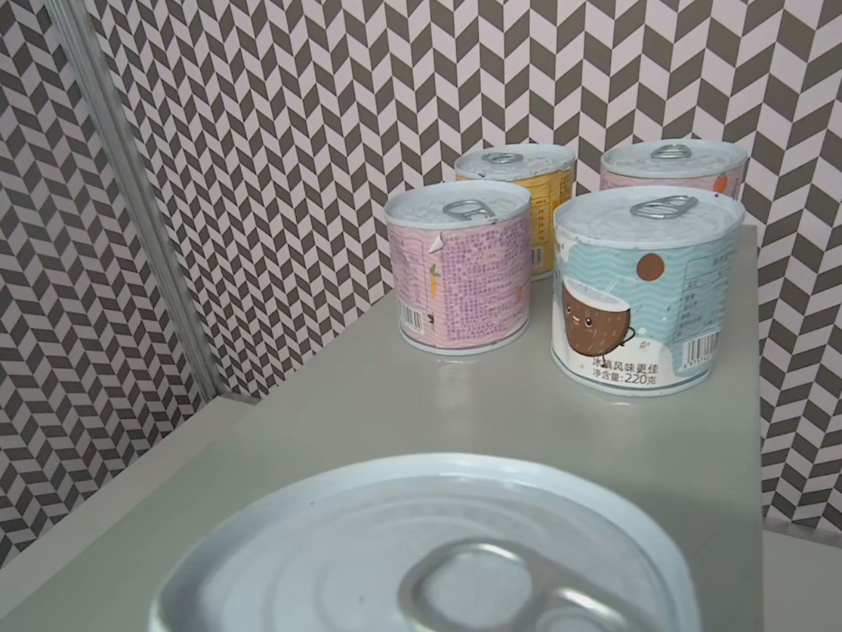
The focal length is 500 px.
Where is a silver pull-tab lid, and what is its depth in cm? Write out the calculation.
Pixel: (673, 206)
Edges: (634, 214), (697, 201)
Apparent span = sqrt((697 - 634)^2 + (214 - 201)^2) = 64 px
Actual span ≈ 2.8 cm
Distance from the camera = focal length * actual span / apparent span = 500 * 2.8 / 64 = 21.9 cm
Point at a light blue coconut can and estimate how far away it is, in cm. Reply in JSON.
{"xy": [643, 240], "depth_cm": 18.2}
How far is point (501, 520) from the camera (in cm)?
10.0
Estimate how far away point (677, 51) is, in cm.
41.3
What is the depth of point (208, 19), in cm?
57.9
